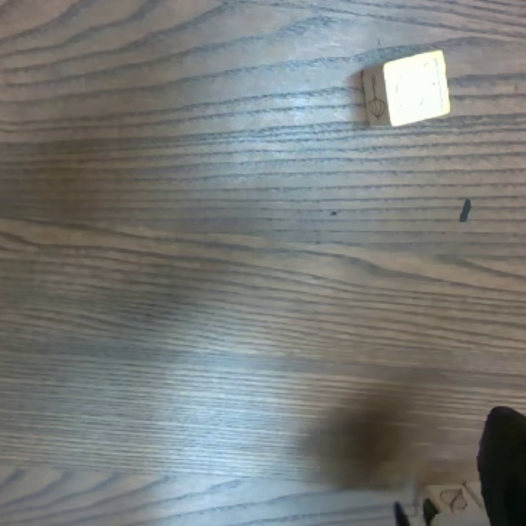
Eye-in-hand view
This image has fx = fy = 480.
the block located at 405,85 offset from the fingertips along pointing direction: 16.8 centimeters.
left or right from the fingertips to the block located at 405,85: Right.
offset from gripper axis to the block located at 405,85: Right by 8.5 centimeters, up by 5.0 centimeters.
